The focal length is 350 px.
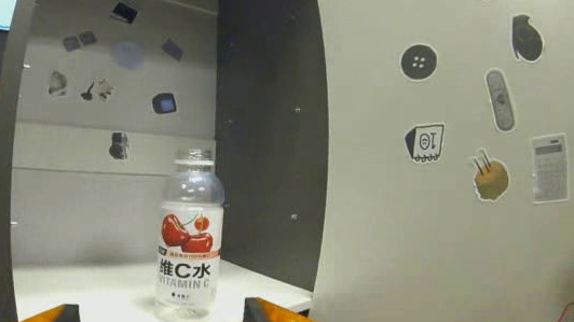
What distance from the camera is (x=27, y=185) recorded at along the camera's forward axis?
1.307 feet

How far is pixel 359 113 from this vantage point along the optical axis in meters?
0.40

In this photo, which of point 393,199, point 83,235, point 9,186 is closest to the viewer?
point 9,186

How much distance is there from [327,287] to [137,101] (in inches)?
17.37

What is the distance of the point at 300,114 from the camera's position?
479 millimetres

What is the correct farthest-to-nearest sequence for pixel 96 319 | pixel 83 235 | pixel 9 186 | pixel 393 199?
1. pixel 83 235
2. pixel 393 199
3. pixel 96 319
4. pixel 9 186

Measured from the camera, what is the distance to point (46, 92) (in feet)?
1.38

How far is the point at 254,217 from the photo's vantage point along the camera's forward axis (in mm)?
541

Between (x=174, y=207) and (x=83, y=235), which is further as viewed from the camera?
(x=83, y=235)

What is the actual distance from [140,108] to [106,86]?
0.07 m

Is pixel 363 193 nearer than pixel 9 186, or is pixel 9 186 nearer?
pixel 9 186

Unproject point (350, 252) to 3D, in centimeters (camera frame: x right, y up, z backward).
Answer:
(8.0, -11.8, -39.0)

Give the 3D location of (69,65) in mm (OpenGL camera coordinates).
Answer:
(-333, 178, -446)

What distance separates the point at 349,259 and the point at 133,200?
361mm

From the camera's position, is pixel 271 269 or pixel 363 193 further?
pixel 271 269

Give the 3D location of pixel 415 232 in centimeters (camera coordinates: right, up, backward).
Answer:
(13.8, -8.0, -33.4)

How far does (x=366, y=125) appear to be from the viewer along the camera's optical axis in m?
0.39

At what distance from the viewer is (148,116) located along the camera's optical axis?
0.55m

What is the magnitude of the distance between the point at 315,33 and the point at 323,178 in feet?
0.73

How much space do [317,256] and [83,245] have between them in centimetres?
36.2

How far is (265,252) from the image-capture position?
0.51 meters

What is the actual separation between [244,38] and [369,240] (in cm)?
43.7

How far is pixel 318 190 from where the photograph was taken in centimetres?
44.7
